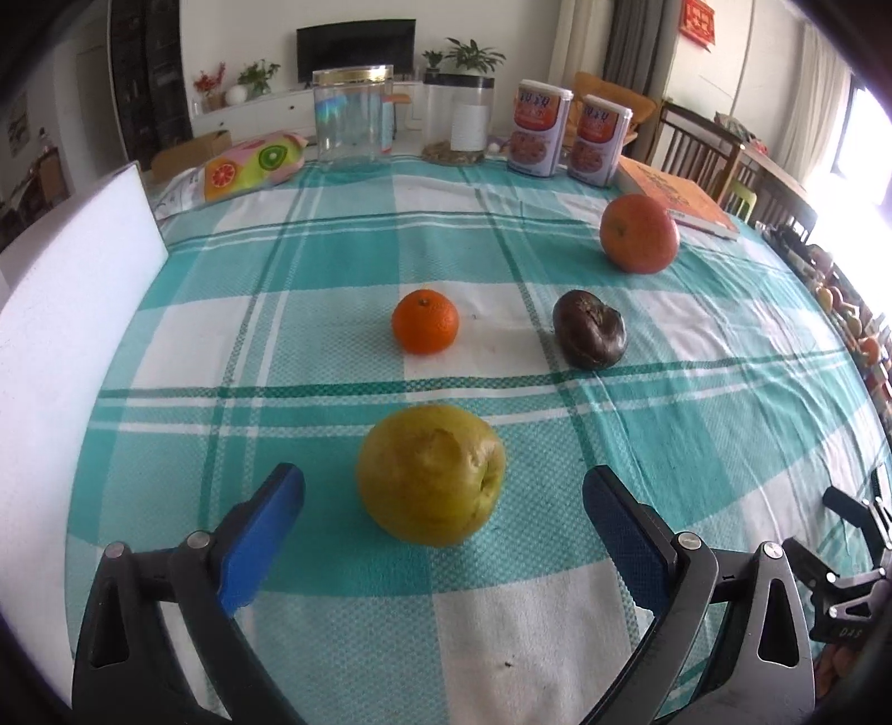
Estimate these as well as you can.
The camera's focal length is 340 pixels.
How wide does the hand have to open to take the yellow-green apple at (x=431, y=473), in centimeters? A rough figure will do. About 5 centimeters
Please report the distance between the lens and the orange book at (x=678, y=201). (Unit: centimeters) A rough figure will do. About 34 centimeters
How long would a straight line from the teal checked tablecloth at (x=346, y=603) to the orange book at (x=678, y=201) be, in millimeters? About 529 millimeters
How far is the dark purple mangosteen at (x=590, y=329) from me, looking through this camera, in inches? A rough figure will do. About 7 inches
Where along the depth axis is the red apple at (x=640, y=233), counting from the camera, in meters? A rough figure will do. About 0.21 meters
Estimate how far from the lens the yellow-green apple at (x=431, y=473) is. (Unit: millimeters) About 96 millimeters
